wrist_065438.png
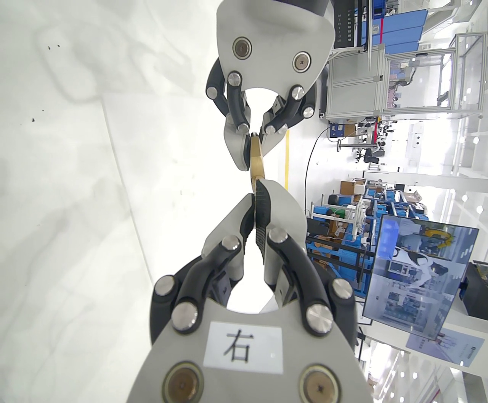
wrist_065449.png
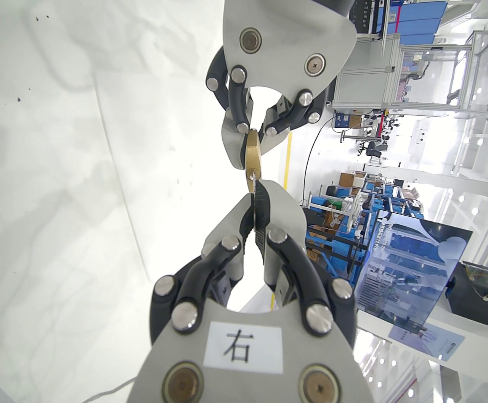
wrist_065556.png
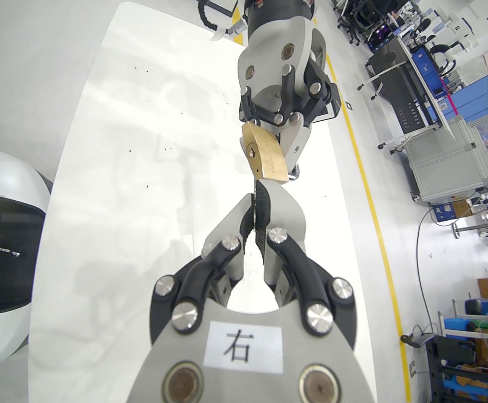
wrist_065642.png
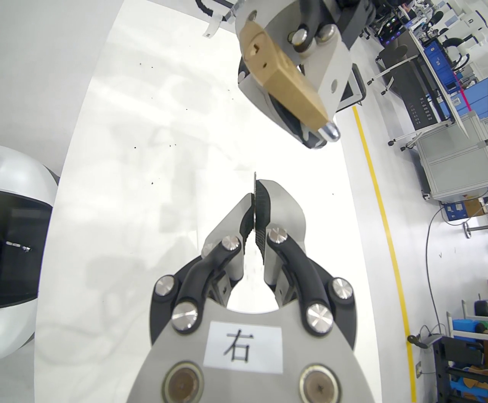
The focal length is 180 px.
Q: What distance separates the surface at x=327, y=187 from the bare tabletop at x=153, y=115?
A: 0.4 m
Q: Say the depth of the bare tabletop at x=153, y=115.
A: 0.3 m
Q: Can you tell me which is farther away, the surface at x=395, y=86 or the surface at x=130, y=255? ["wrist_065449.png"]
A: the surface at x=395, y=86
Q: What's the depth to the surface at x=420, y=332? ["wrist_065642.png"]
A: 1.6 m
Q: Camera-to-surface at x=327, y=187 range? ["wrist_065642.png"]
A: 0.4 m
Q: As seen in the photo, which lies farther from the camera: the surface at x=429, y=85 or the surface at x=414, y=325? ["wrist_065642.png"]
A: the surface at x=429, y=85
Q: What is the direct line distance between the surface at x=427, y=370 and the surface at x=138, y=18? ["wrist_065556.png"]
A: 3.2 m
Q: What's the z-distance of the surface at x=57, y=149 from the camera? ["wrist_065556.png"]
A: 0.8 m
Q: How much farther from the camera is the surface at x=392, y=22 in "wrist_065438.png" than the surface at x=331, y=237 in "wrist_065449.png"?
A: 2.0 m
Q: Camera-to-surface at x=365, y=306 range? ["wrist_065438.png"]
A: 2.1 m
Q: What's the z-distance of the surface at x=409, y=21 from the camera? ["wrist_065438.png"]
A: 4.2 m
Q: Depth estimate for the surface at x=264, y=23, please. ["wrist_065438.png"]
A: 0.1 m
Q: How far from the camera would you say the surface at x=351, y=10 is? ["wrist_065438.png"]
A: 2.0 m
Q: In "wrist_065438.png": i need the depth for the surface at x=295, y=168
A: 2.4 m
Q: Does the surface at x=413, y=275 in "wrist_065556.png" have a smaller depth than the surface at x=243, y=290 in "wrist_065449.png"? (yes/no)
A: no
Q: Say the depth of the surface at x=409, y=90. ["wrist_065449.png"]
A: 2.3 m
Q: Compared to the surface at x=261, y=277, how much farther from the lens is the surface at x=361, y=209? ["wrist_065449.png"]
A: 2.4 m
